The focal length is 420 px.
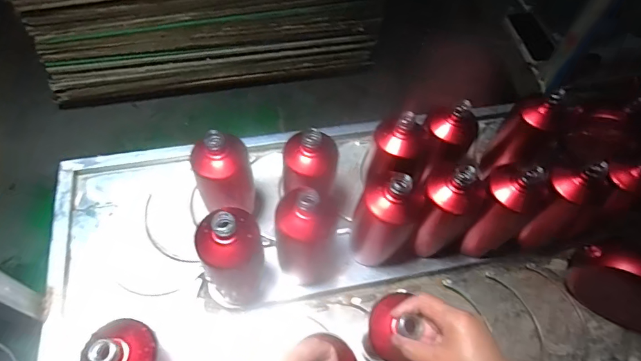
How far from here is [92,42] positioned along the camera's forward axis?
1371 millimetres

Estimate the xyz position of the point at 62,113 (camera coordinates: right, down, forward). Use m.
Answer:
(-0.968, -0.250, 1.546)

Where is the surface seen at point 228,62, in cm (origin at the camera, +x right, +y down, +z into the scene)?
(-34.7, -44.3, 156.7)

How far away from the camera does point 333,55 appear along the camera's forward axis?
5.388ft

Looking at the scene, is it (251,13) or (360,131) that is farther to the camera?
(251,13)

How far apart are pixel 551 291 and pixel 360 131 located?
1.368ft

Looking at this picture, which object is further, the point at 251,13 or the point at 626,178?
the point at 251,13

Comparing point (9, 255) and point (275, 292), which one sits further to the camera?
point (9, 255)

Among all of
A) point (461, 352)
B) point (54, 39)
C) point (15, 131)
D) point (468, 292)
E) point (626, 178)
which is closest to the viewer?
point (461, 352)

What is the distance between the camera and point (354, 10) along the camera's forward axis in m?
1.50

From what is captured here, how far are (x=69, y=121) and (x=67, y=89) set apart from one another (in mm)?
137

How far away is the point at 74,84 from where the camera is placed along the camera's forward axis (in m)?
1.48

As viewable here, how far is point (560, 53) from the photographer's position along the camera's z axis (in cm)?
88.7

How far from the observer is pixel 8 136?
1.45 metres

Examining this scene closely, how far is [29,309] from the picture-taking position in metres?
0.59

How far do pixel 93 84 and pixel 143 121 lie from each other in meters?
0.24

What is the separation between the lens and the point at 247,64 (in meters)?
1.60

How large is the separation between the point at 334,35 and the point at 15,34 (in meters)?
1.10

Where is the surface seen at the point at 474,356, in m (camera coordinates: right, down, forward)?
(0.141, 0.161, 0.392)

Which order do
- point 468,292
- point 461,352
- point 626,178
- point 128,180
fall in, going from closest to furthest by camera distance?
point 461,352 < point 626,178 < point 468,292 < point 128,180

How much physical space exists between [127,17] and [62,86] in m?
0.39

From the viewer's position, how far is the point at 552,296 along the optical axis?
0.68 meters

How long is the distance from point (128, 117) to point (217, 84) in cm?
38.1
